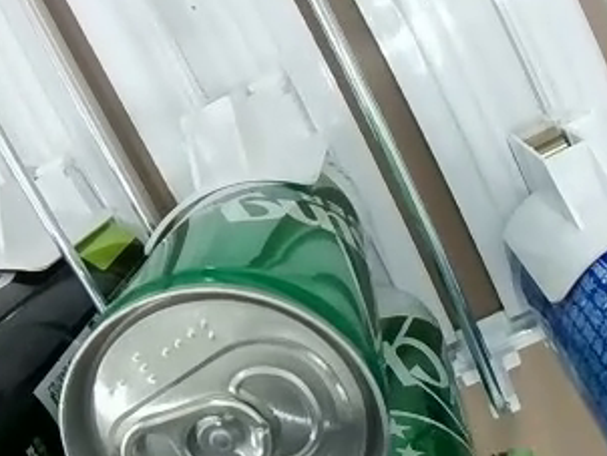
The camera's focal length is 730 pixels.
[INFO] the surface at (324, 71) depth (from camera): 21.8 cm
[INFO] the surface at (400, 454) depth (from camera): 13.2 cm
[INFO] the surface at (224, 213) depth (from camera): 13.5 cm
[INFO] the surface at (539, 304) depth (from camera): 19.1 cm
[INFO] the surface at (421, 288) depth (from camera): 23.5 cm
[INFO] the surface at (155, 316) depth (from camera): 10.3 cm
